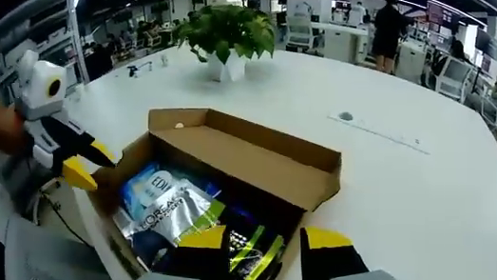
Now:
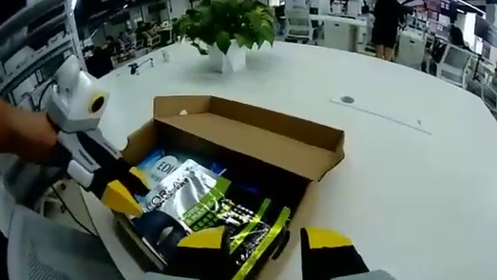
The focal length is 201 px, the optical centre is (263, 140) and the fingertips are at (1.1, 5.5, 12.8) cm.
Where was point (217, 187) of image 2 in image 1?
[211, 210]
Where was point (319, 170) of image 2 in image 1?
[314, 198]
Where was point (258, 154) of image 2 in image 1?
[253, 179]
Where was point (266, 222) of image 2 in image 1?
[259, 249]
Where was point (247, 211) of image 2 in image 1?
[240, 237]
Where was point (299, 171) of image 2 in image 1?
[294, 201]
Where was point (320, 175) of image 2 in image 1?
[315, 206]
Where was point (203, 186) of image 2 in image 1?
[198, 208]
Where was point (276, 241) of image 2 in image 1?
[268, 270]
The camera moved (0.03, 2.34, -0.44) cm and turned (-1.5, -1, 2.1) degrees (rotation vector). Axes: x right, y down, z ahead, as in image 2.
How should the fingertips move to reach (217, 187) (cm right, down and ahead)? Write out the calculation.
Match in image 1: (211, 210)
Lens distortion: too large to triangulate
Depth ≈ 22.7 cm
Right of the camera ≈ -5.4 cm
Down from the camera ≈ 5.5 cm
Offset = (right, down, depth) - fingertips = (-5.4, 5.5, 22.7) - (1.1, 5.5, 12.8) = (-6.5, 0.0, 9.9) cm
Is that point where the fingertips would close? no
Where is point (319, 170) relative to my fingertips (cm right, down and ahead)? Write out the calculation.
Match in image 1: (314, 198)
Lens distortion: too large to triangulate
Depth ≈ 23.0 cm
Right of the camera ≈ 6.7 cm
Down from the camera ≈ 3.5 cm
Offset = (right, down, depth) - fingertips = (6.7, 3.5, 23.0) - (1.1, 5.5, 12.8) = (5.6, -2.0, 10.2) cm
Is that point where the fingertips would close? no
